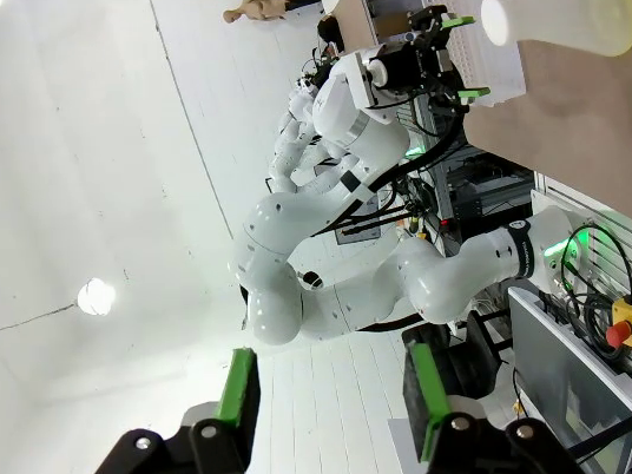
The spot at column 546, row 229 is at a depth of 82 centimetres.
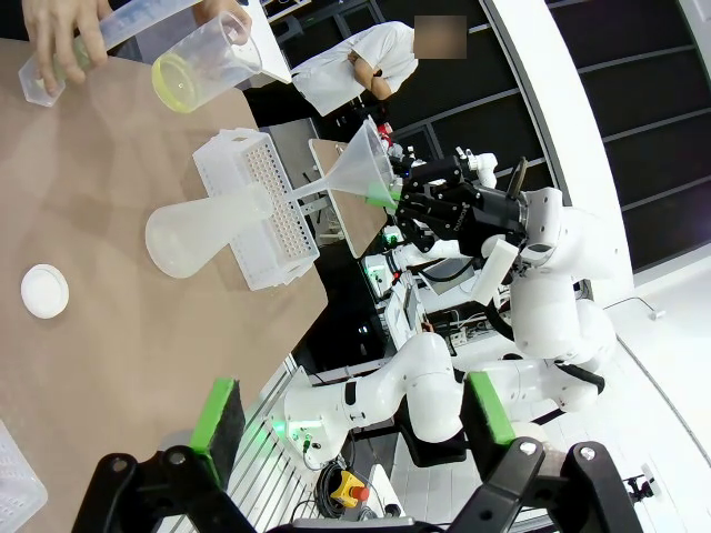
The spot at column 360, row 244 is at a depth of 195 centimetres.
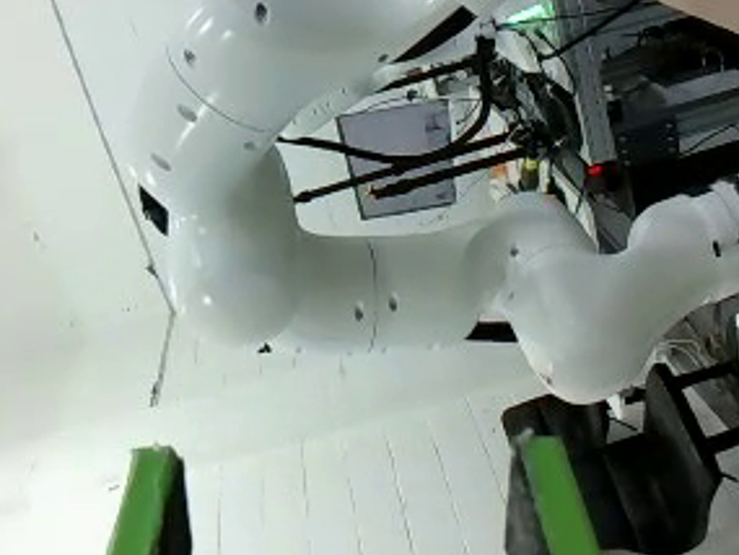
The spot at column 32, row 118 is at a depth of 464 centimetres.
